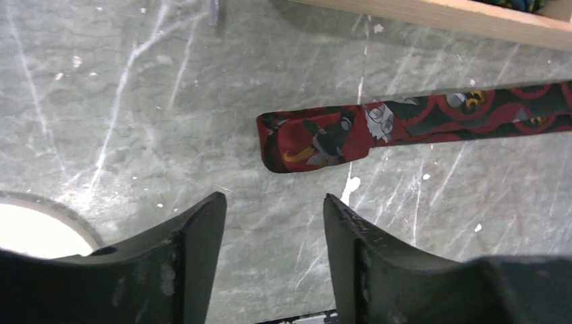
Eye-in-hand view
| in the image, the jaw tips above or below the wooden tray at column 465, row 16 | Below. |
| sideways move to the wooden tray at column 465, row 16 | 13.0 cm to the right. |
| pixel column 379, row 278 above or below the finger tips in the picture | Below. |
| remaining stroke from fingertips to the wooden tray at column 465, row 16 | 12.6 cm. |
